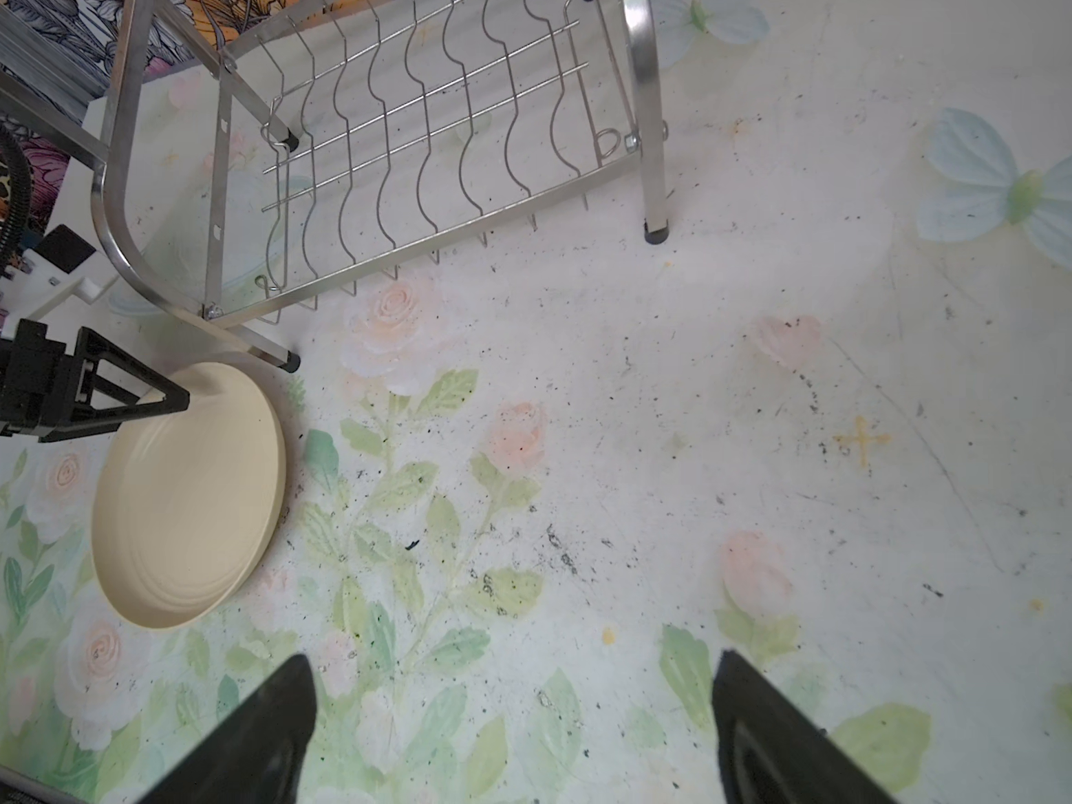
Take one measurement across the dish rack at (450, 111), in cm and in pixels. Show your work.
True size ≈ 33.6 cm
Edge pixels: (95, 174), (664, 174)
Size in pixels = 664 − 95 = 569 px
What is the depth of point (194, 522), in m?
0.388
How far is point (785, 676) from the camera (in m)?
0.238
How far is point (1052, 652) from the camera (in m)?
0.209
